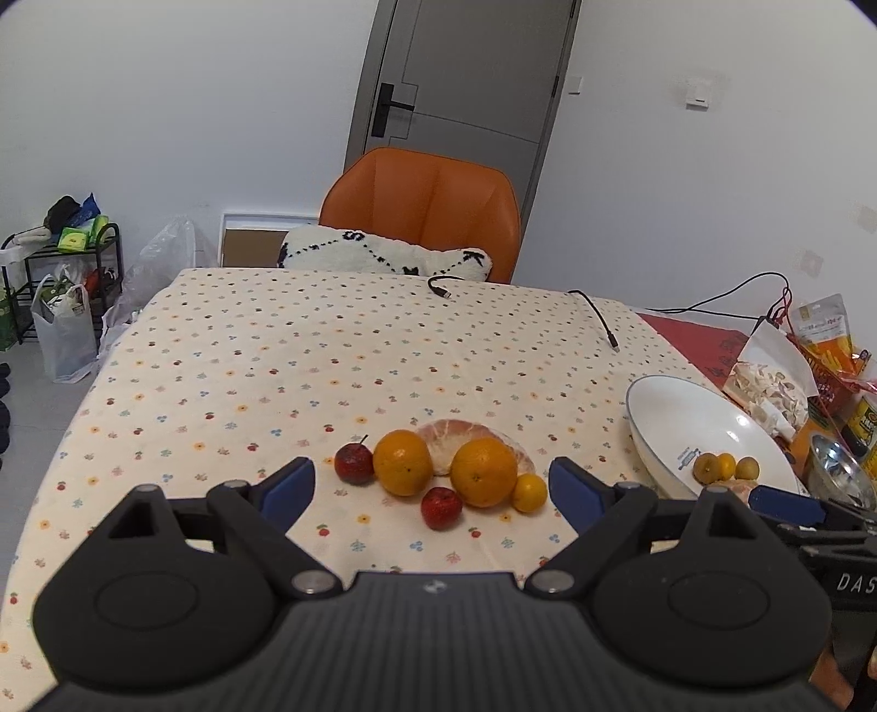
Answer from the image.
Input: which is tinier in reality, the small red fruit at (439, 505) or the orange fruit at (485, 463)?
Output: The small red fruit
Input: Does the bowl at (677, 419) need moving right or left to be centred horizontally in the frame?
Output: Left
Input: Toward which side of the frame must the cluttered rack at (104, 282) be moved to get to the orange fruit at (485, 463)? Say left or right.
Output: Right
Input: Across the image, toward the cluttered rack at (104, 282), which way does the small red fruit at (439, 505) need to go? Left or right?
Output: Left
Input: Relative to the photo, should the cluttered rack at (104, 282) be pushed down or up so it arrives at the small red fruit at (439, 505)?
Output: Down
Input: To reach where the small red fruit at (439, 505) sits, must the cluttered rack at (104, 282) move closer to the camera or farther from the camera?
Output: Closer
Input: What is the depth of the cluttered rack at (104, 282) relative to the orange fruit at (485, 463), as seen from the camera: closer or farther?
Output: Farther
